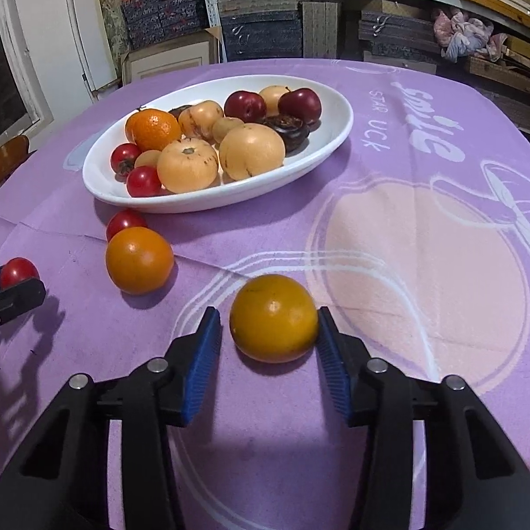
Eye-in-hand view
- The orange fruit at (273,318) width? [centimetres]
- 3.7cm
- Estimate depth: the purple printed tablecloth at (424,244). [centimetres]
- 15.0cm
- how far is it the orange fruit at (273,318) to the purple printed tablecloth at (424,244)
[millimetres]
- 112mm
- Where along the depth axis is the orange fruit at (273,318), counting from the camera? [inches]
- 4.0in
